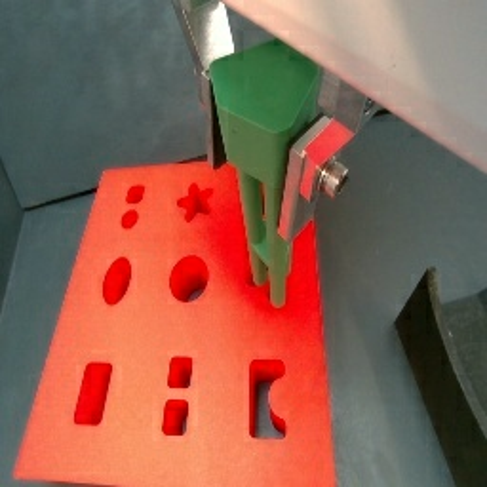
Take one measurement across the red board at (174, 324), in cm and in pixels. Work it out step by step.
True span ≈ 22.7 cm
Edges: (58, 324), (320, 324)
Span in pixels = 320 - 58 = 262 px
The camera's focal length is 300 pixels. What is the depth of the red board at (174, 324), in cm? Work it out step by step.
Distance = focal length * true span / span in pixels = 300 * 22.7 / 262 = 26.0 cm
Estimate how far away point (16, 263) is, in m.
0.362
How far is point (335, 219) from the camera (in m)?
0.333
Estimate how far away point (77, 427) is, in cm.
22.4
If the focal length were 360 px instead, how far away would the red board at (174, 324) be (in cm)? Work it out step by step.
Distance = focal length * true span / span in pixels = 360 * 22.7 / 262 = 31.2 cm
